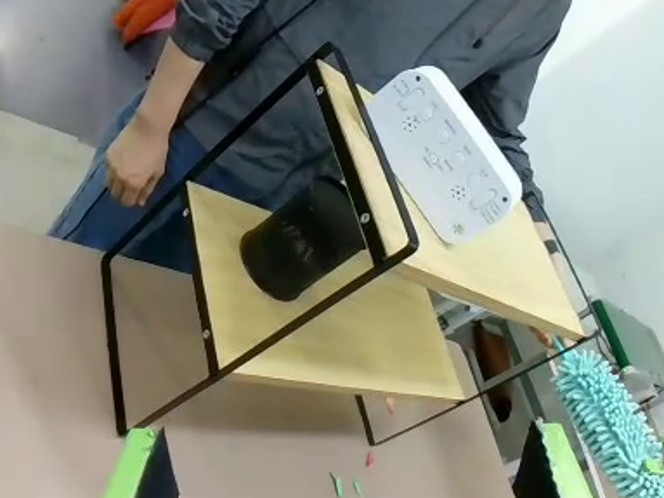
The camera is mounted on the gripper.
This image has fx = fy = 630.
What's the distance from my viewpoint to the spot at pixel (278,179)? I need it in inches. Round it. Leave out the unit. 36
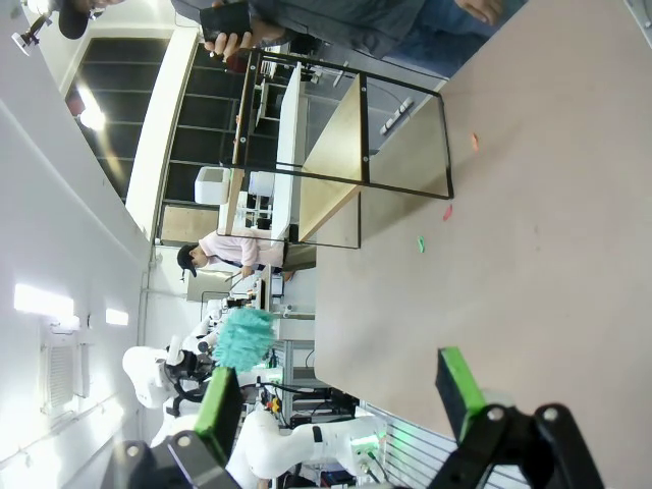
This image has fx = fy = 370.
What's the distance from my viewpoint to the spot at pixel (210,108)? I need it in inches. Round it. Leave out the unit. 237
